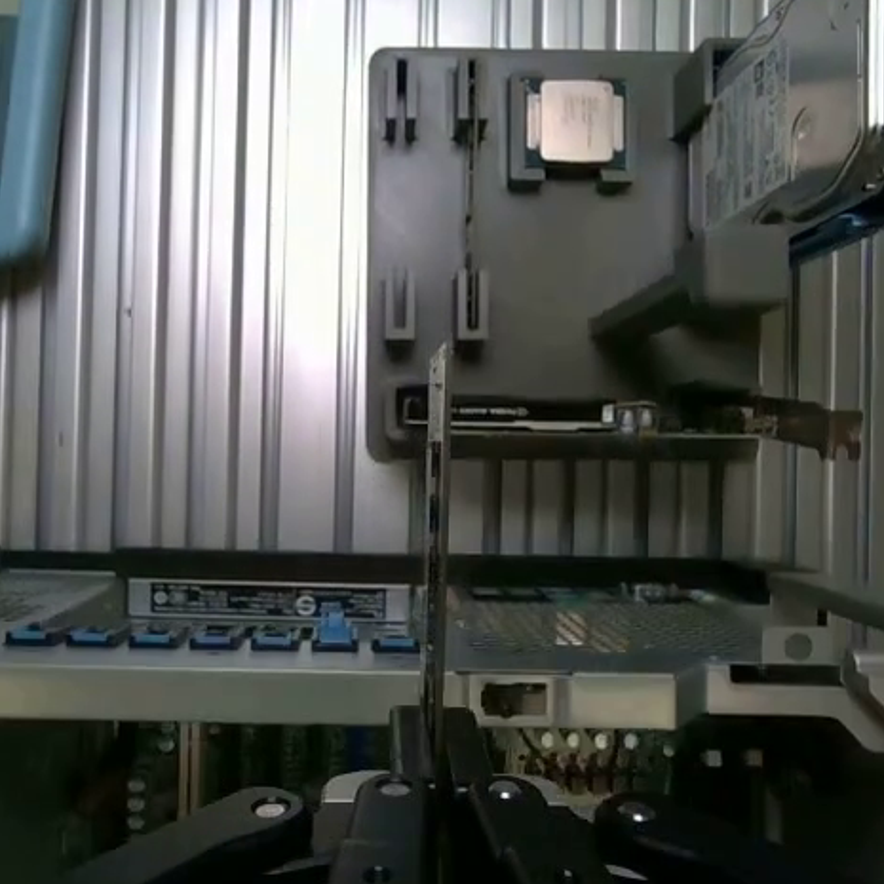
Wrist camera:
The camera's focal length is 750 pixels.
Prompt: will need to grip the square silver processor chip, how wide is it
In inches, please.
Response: 1.9 inches

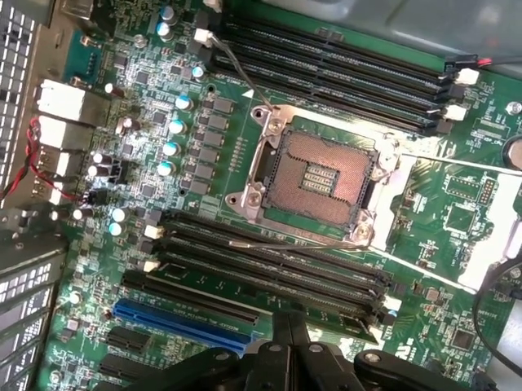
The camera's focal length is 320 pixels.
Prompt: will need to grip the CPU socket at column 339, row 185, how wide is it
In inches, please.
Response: 3.4 inches

